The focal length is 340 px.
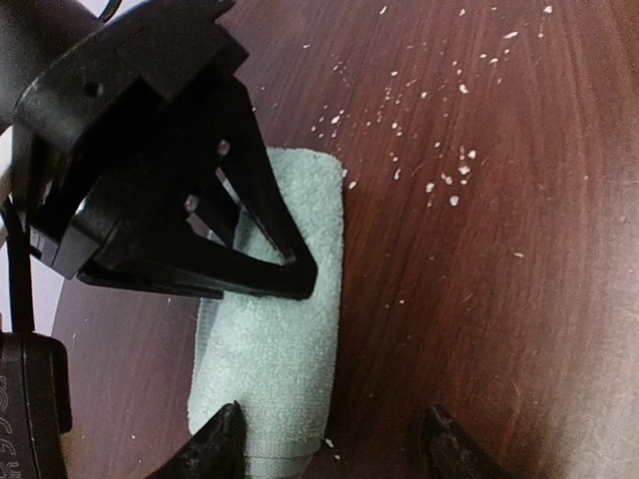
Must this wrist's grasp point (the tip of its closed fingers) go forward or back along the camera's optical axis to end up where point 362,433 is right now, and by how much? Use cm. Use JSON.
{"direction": "forward", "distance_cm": 2.9}

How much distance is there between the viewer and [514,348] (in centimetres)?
10.2

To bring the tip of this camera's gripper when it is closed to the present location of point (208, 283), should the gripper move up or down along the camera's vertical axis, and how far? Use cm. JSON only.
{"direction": "up", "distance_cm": 4.3}

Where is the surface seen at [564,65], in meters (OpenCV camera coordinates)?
(0.112, -0.087, 0.116)

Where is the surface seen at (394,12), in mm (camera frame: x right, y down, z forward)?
(46, -165, 191)

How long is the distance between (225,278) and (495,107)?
13.5 cm

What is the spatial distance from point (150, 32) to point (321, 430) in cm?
13.2

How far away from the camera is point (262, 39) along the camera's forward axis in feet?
0.944

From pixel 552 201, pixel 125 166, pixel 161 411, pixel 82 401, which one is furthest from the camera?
pixel 82 401

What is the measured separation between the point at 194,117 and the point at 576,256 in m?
0.131

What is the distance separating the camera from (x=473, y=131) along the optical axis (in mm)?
135

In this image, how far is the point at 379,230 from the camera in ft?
0.484

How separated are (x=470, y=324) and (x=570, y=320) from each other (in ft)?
0.122

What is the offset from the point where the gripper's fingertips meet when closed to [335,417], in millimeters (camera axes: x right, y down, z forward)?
(2, 18, 37)

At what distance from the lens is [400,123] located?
0.159 metres

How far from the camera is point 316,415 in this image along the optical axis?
111 millimetres

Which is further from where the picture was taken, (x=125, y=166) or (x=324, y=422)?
(x=324, y=422)

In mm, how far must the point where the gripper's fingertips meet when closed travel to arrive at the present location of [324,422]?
28

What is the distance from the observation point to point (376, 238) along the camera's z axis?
14.7cm

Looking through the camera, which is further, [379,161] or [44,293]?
[44,293]

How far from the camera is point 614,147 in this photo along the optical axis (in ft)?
0.315

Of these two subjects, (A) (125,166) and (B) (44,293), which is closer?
(A) (125,166)

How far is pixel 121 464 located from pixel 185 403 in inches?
5.10

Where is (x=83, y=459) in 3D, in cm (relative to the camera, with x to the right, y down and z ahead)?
(-28.2, 24.2, 26.3)

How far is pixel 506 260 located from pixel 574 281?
2.7cm

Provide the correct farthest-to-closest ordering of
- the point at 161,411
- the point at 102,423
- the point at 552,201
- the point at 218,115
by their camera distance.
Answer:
the point at 102,423, the point at 161,411, the point at 552,201, the point at 218,115

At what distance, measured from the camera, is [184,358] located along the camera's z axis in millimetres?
199
